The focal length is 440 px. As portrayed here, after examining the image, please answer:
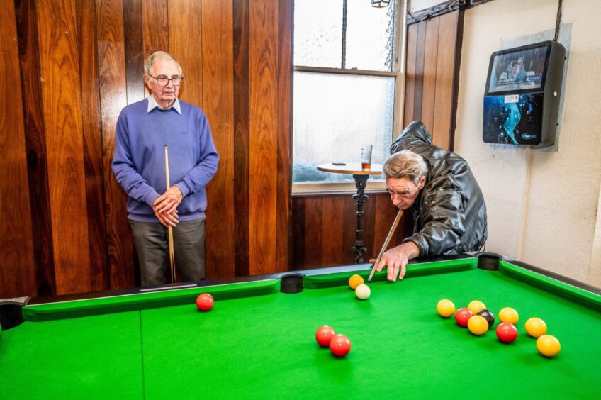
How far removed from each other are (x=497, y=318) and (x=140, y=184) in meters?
1.80

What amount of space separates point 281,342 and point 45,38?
7.74 feet

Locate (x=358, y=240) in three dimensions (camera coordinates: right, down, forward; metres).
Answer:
(0.44, 0.31, 3.42)

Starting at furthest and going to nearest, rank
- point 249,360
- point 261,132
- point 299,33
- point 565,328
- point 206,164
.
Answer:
point 299,33, point 261,132, point 206,164, point 565,328, point 249,360

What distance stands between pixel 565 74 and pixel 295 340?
2.43m

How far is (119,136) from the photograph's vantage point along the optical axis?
7.91ft

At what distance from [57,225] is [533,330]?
2.58 metres

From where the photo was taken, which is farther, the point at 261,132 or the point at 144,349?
the point at 261,132

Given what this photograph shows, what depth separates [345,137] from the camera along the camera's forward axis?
12.9 feet

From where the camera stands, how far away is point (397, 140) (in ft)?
9.58

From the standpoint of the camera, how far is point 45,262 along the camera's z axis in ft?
8.82

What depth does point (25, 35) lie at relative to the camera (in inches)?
98.3

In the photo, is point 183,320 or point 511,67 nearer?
point 183,320

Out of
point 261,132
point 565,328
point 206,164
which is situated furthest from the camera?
point 261,132

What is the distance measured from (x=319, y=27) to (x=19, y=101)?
233cm

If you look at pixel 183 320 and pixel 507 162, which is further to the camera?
pixel 507 162

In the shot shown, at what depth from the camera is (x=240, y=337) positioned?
1.18 metres

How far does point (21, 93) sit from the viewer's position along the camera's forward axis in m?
2.53

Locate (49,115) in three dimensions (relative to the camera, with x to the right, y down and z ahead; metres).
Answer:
(-1.47, -0.50, 2.60)

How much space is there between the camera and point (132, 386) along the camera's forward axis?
94 centimetres

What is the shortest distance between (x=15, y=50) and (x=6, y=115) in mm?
368

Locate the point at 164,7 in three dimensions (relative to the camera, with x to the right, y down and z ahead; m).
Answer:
(-0.84, -1.19, 2.75)

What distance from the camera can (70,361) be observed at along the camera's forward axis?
1.05m
